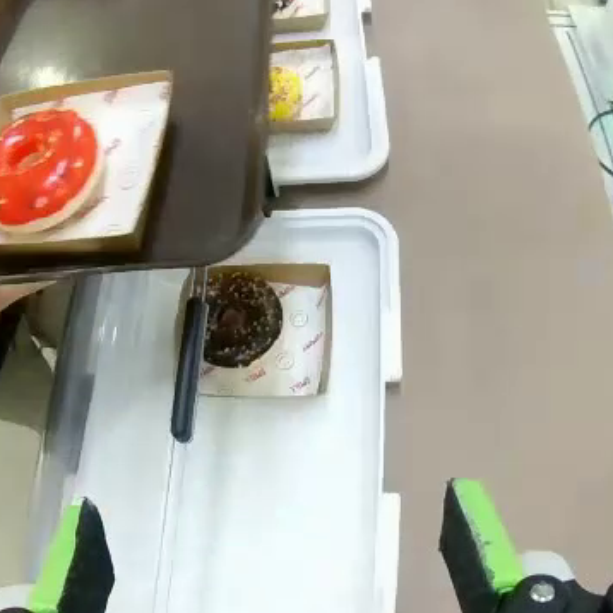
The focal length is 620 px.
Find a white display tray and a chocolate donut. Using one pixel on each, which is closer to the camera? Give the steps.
White display tray: at (252, 535), depth: about 51.1 cm
Chocolate donut: at (245, 305), depth: about 57.8 cm
Depths: 51.1 < 57.8
Answer: white display tray
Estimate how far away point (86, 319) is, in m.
0.61
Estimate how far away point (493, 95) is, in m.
0.65
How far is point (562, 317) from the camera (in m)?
0.54
